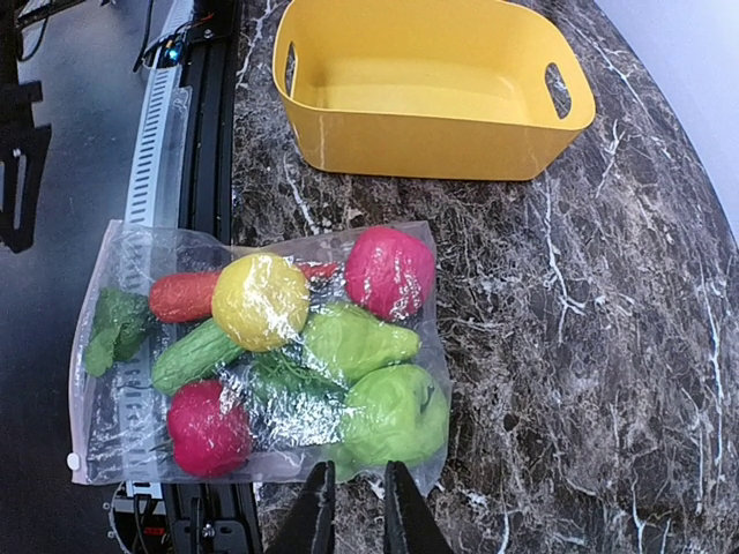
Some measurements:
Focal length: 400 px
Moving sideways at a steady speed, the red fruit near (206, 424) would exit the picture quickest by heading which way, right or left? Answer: left
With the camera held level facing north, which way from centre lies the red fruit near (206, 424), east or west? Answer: west
